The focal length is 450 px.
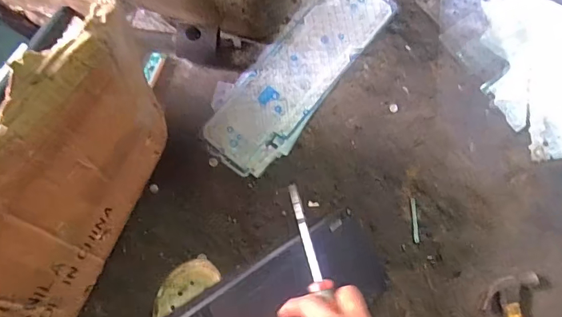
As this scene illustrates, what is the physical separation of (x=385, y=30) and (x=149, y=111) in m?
0.484

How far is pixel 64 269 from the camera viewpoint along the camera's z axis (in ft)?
1.597

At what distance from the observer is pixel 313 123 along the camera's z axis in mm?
762

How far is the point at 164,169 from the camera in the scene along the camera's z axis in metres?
0.710

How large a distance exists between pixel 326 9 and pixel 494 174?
0.415 m

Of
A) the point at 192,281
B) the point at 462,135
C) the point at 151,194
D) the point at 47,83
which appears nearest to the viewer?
the point at 47,83

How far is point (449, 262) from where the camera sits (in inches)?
28.21

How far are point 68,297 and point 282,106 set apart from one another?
0.427 metres

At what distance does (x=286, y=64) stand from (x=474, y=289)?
0.479 m

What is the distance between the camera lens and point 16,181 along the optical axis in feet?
1.170

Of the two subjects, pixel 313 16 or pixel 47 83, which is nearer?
pixel 47 83

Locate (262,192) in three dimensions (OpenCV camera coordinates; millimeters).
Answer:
(-30, 55, 725)

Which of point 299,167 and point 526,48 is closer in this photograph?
point 299,167

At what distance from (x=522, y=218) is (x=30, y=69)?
0.739 m

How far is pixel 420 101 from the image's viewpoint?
0.796 metres

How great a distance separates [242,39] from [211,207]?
11.76 inches

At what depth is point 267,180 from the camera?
0.730 meters

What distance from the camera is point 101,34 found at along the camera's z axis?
37.1 centimetres

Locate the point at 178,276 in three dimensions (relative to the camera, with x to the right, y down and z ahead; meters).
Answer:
(-0.145, 0.166, 0.629)

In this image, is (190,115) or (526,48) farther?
(526,48)

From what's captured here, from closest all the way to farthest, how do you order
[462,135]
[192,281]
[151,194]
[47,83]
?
[47,83]
[192,281]
[151,194]
[462,135]

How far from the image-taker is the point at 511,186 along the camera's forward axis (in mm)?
756

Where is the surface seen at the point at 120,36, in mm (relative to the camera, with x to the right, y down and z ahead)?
(-150, -114, 417)
